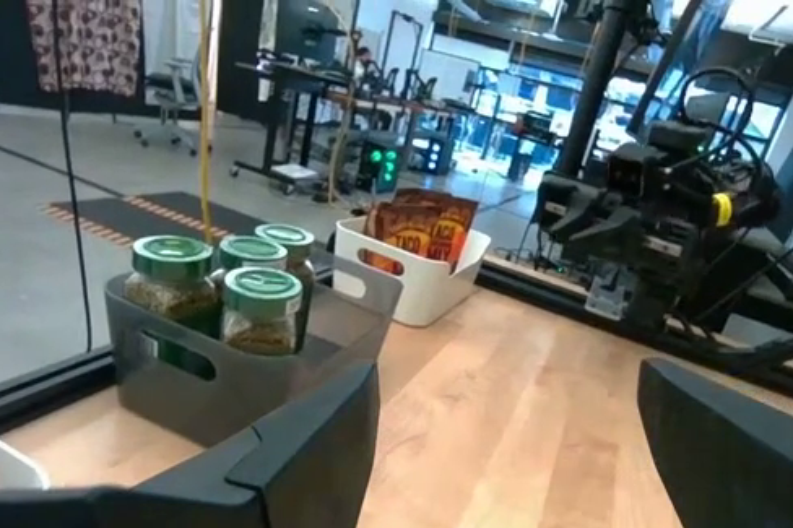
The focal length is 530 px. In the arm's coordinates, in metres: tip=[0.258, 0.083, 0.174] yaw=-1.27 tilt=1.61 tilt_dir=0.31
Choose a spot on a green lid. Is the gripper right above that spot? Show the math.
Green lid: pixel (171, 257)
Spot straight below the gripper: below the picture
Gap right in the picture ≈ -0.168 m
Gap up in the picture ≈ 0.204 m
Picture right, in the arm's axes = (cos(yaw), sin(yaw)) = (cos(-1.27), sin(-1.27)) = (0.296, -0.955)
Picture up, in the arm's axes = (-sin(yaw), cos(yaw)) = (0.955, 0.296)
Move = gap right * picture right + gap up * picture up = -0.168 * (0.296, -0.955) + 0.204 * (0.955, 0.296) = (0.145, 0.221) m
New position = tip + move = (0.258, 0.083) + (0.145, 0.221) = (0.403, 0.304) m
Distance to move = sqrt(0.145^2 + 0.221^2) = 0.264 m
Lined up (within 0.02 m)? 0.264 >= 0.02, so no
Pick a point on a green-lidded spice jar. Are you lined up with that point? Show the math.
Green-lidded spice jar: pixel (262, 289)
Spot straight below the gripper: below the picture
Gap right in the picture ≈ -0.109 m
Gap up in the picture ≈ 0.192 m
Picture right, in the arm's axes = (cos(yaw), sin(yaw)) = (cos(-1.27), sin(-1.27)) = (0.296, -0.955)
Picture up, in the arm's axes = (-sin(yaw), cos(yaw)) = (0.955, 0.296)
Move = gap right * picture right + gap up * picture up = -0.109 * (0.296, -0.955) + 0.192 * (0.955, 0.296) = (0.151, 0.161) m
New position = tip + move = (0.258, 0.083) + (0.151, 0.161) = (0.409, 0.244) m
Distance to move = sqrt(0.151^2 + 0.161^2) = 0.221 m
Lined up (within 0.02 m)? 0.221 >= 0.02, so no
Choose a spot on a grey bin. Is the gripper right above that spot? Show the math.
Grey bin: pixel (200, 406)
Spot straight below the gripper: below the picture
Gap right in the picture ≈ -0.134 m
Gap up in the picture ≈ 0.186 m
Picture right, in the arm's axes = (cos(yaw), sin(yaw)) = (cos(-1.27), sin(-1.27)) = (0.296, -0.955)
Picture up, in the arm's axes = (-sin(yaw), cos(yaw)) = (0.955, 0.296)
Move = gap right * picture right + gap up * picture up = -0.134 * (0.296, -0.955) + 0.186 * (0.955, 0.296) = (0.138, 0.183) m
New position = tip + move = (0.258, 0.083) + (0.138, 0.183) = (0.396, 0.266) m
Distance to move = sqrt(0.138^2 + 0.183^2) = 0.229 m
Lined up (within 0.02 m)? 0.229 >= 0.02, so no
